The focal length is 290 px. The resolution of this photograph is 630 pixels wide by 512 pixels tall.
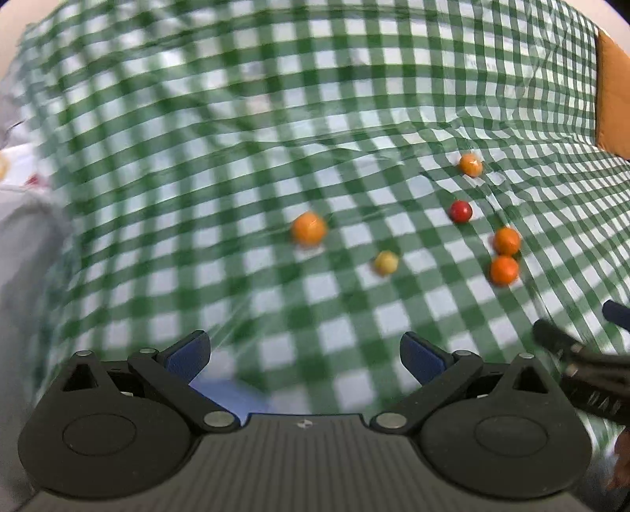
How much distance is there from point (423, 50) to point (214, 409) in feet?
1.87

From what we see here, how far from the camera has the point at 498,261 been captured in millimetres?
288

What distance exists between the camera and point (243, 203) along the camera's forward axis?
390 millimetres

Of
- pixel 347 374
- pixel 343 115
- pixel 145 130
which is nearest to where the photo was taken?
pixel 347 374

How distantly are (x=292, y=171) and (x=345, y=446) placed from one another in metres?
0.40

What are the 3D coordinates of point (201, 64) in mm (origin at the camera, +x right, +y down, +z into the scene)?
(-161, -301, 352)

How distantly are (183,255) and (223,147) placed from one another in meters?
0.19

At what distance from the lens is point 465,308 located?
0.28 meters

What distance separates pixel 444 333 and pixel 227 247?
0.26 metres

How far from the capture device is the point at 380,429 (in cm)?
5.6

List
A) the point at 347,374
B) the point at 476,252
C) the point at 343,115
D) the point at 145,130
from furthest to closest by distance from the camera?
the point at 343,115 → the point at 145,130 → the point at 476,252 → the point at 347,374

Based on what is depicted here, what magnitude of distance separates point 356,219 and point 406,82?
0.29 m

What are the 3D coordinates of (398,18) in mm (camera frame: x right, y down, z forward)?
(156, -411, 347)

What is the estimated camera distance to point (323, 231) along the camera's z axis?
33.0 cm

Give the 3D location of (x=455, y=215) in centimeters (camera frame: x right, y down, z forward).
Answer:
(19.5, -6.1, 34.4)

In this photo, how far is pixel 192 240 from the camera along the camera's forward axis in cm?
35.5

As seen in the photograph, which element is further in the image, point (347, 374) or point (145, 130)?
point (145, 130)

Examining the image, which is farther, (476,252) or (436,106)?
(436,106)

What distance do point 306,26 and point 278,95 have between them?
0.418 ft

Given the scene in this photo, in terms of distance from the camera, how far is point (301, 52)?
372mm

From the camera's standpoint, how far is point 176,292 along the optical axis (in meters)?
0.31

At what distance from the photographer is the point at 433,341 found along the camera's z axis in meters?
0.26

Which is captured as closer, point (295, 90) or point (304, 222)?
point (304, 222)
